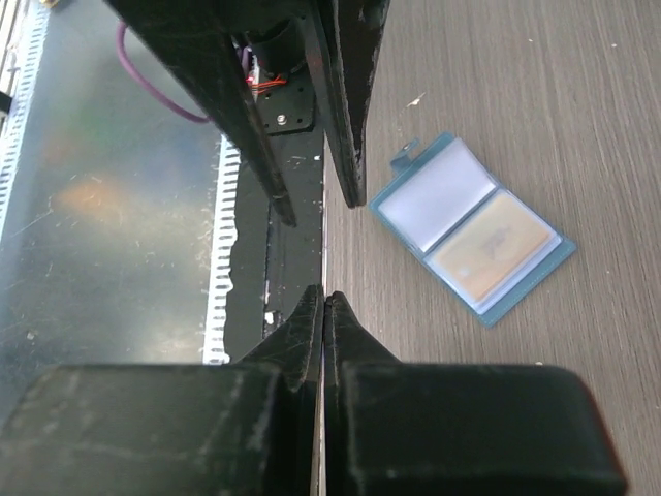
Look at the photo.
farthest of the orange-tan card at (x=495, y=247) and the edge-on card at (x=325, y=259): The edge-on card.
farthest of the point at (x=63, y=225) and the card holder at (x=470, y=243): The point at (x=63, y=225).
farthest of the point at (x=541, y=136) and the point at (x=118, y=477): The point at (x=541, y=136).
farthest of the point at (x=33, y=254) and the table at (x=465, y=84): The point at (x=33, y=254).
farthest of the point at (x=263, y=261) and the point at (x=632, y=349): The point at (x=263, y=261).
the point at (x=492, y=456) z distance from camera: 30 millimetres.
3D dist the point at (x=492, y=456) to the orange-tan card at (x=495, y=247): 347 millimetres.
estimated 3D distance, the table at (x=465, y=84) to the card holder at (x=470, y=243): 171 millimetres.
